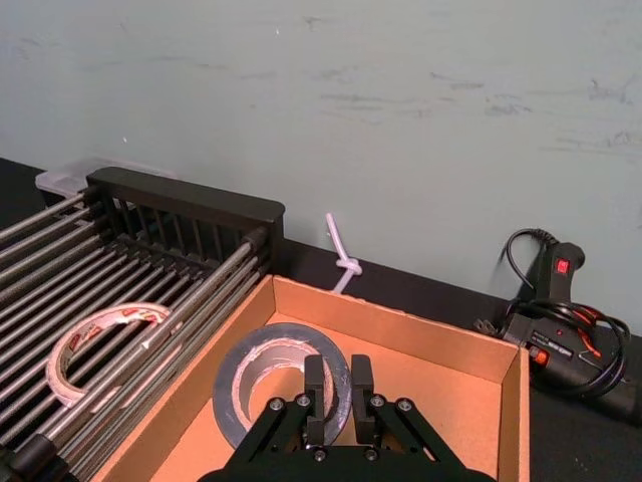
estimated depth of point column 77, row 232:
380 mm
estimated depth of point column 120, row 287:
360 mm
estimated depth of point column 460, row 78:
298 mm
